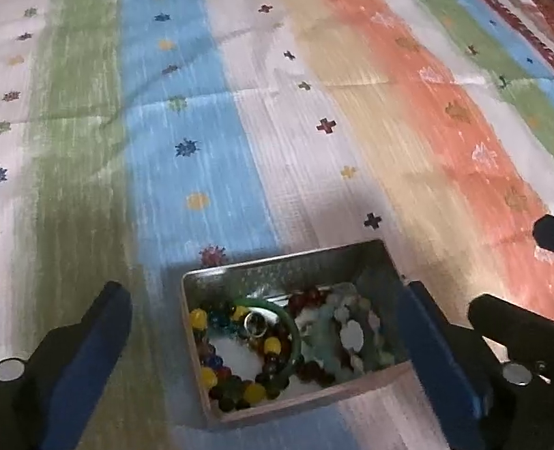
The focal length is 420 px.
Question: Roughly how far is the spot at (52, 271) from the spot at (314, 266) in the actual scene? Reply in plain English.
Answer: Around 0.199 m.

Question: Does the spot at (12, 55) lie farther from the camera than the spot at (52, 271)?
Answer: Yes

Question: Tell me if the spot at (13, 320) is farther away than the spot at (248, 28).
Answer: No

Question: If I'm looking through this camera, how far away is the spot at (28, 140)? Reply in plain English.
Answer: Around 0.352 m.

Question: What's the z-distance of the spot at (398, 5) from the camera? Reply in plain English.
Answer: Estimated at 0.603 m.

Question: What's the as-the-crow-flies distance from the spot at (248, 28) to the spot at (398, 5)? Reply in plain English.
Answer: Roughly 0.287 m in a straight line.

